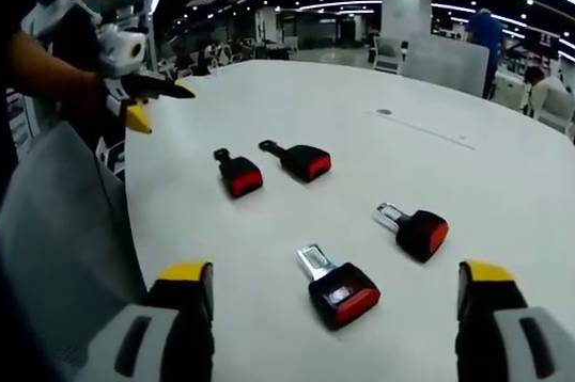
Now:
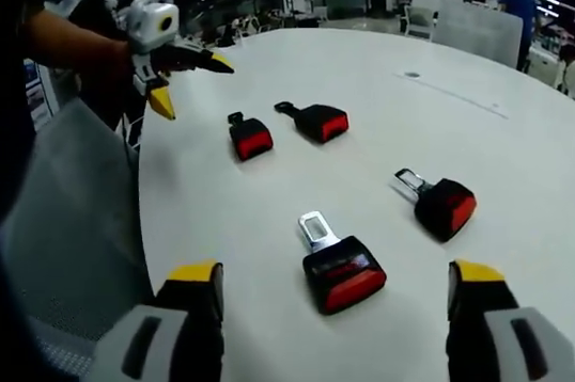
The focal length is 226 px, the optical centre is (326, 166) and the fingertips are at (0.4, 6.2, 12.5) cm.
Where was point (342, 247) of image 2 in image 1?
[341, 272]
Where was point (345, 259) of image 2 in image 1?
[345, 282]
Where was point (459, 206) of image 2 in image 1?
[434, 232]
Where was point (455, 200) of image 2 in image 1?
[431, 227]
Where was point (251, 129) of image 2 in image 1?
[242, 168]
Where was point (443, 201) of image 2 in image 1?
[420, 229]
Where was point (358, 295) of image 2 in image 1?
[358, 311]
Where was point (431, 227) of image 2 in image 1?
[411, 251]
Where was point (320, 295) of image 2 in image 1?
[325, 314]
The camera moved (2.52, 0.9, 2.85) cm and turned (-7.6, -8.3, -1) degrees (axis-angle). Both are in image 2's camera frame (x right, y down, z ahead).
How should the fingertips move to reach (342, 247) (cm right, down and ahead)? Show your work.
Same point in image 1: (341, 272)
Lens distortion: small
Corrected for the turn = (341, 272) rotated by (7.6, 8.3, 1) degrees = (371, 239)
Parallax in x = 371 − 342 = 29 px
Pixels from centre = 371 − 326 = 45 px
Depth = (focal length × move right − pixels from centre × move ahead) / parallax = (226 × 2.52 − 45 × 2.85) / 29 = (569.52 − 128.25) / 29 = 441.27 / 29 = 15.2 cm
Right of the camera ≈ 1.1 cm
Down from the camera ≈ 5.7 cm
From the fingertips = (right, down, depth) − fingertips = (1.1, 5.7, 15.2) − (0.4, 6.2, 12.5) = (0.7, -0.5, 2.7) cm
Between the fingers? no
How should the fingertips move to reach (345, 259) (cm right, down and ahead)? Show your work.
Same point in image 1: (345, 282)
Lens distortion: noticeable, but triangulation still works here
Corrected for the turn = (345, 282) rotated by (7.6, 8.3, 1) degrees = (375, 249)
Parallax in x = 375 − 345 = 30 px
Pixels from centre = 375 − 326 = 49 px
Depth = (focal length × move right − pixels from centre × move ahead) / parallax = (226 × 2.52 − 49 × 2.85) / 30 = (569.52 − 139.65) / 30 = 429.87 / 30 = 14.3 cm
Right of the camera ≈ 1.3 cm
Down from the camera ≈ 6.3 cm
From the fingertips = (right, down, depth) − fingertips = (1.3, 6.3, 14.3) − (0.4, 6.2, 12.5) = (0.9, 0.1, 1.8) cm
Between the fingers? no
